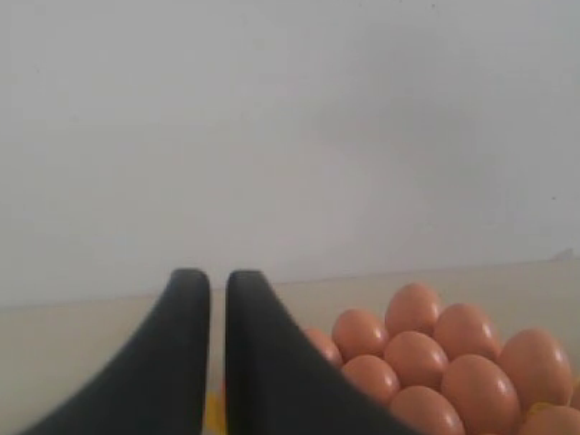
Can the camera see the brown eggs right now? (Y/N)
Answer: Y.
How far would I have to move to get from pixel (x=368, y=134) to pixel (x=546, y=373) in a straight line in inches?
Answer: 12.0
